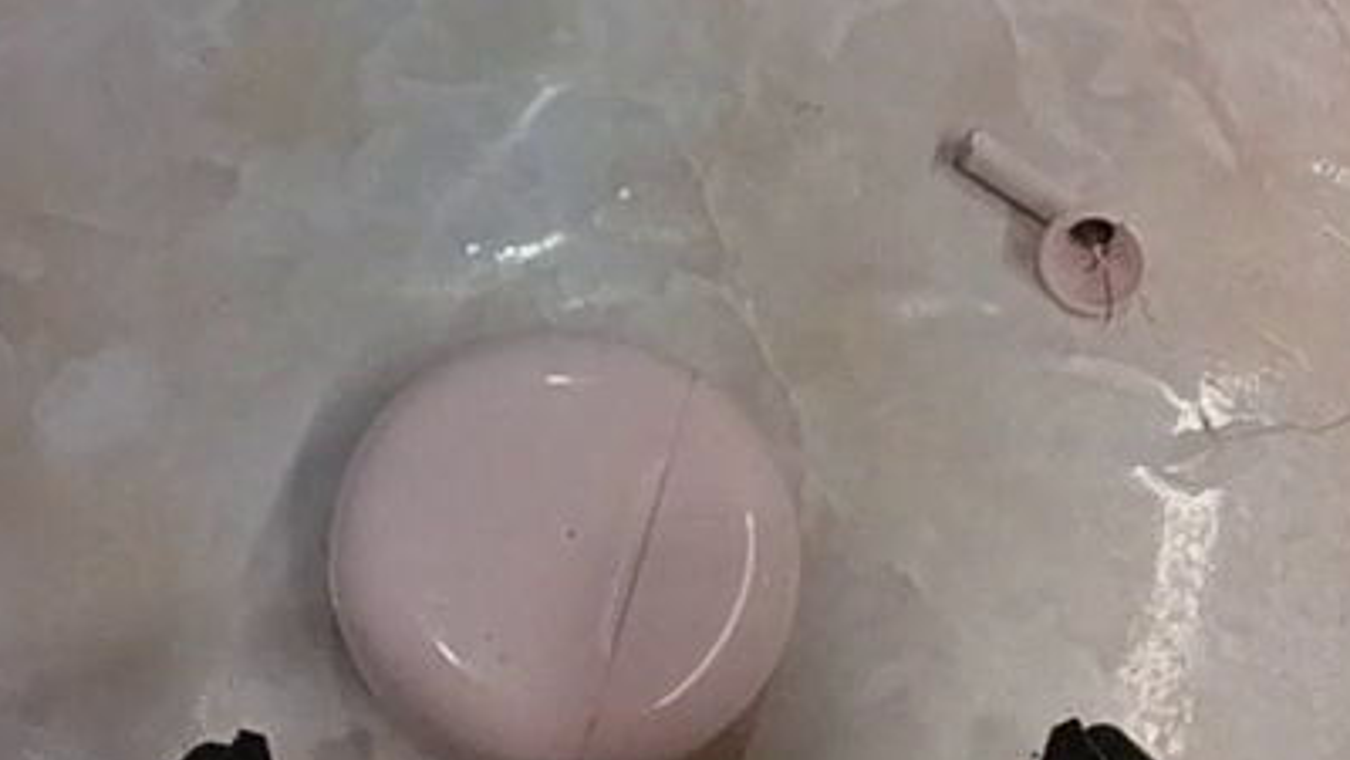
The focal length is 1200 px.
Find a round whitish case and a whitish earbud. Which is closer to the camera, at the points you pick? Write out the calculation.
Round whitish case: at (565, 559), depth ≈ 11.5 cm
Whitish earbud: at (1061, 228), depth ≈ 16.1 cm
Comparison: 11.5 < 16.1
Closer to the camera: round whitish case
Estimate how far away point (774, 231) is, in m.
0.16
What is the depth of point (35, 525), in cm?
12.7
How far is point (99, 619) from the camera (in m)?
0.12
